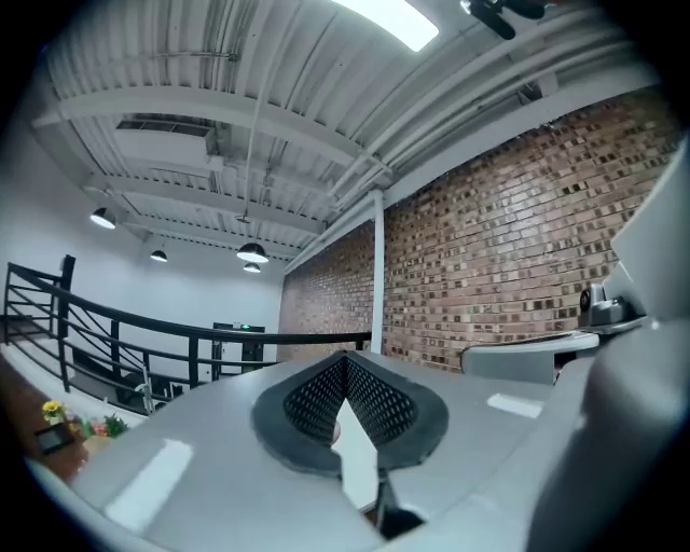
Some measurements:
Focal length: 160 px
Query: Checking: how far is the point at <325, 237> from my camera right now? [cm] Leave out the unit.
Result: 310.8
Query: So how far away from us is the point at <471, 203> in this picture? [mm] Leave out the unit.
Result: 993
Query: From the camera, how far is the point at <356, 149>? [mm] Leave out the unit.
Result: 1549
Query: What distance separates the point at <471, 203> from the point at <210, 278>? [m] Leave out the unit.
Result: 6.941
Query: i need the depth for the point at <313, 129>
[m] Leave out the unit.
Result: 1.278
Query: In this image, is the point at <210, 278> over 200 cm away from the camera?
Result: Yes.
